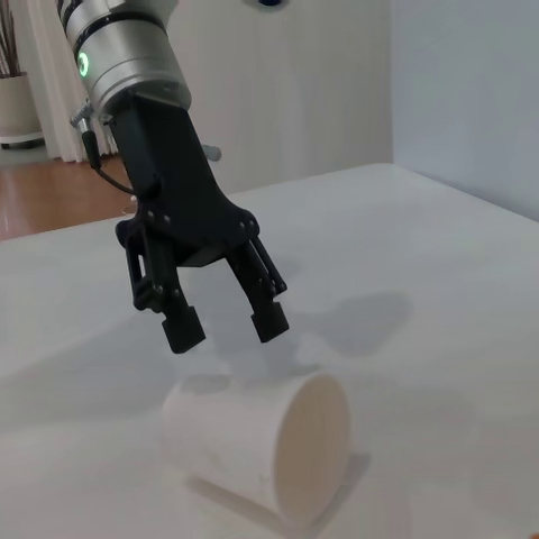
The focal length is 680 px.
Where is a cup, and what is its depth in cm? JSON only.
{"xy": [259, 444], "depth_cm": 31.4}
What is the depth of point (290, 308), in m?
0.555
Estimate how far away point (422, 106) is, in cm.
78.7
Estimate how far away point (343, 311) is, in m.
0.541
